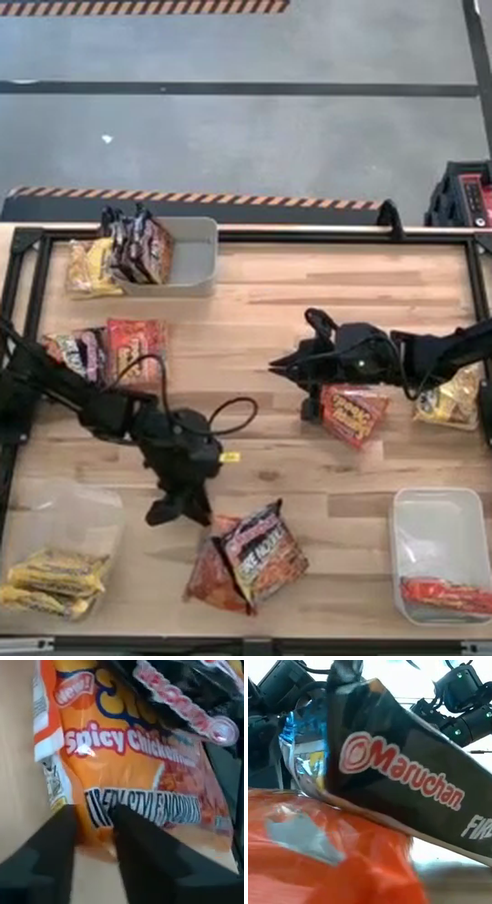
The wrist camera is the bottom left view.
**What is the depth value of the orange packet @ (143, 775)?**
0.118m

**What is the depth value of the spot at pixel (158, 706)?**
0.125m

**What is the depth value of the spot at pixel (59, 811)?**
0.096m

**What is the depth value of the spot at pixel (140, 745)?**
0.122m

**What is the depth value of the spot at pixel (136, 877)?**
0.083m

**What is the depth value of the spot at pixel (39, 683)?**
0.119m

